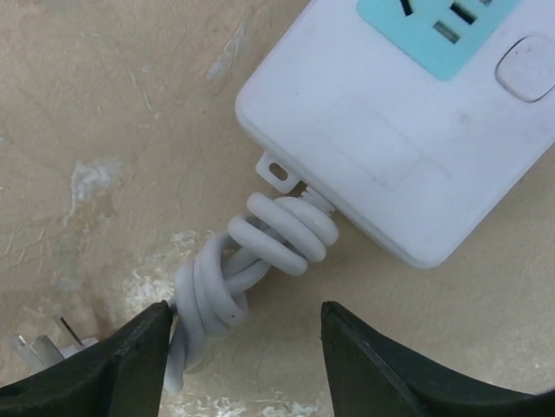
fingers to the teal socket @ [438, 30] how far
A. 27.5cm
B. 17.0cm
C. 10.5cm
C
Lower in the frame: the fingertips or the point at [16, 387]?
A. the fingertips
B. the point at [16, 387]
B
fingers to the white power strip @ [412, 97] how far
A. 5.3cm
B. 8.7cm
B
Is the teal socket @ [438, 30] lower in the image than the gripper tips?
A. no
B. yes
A
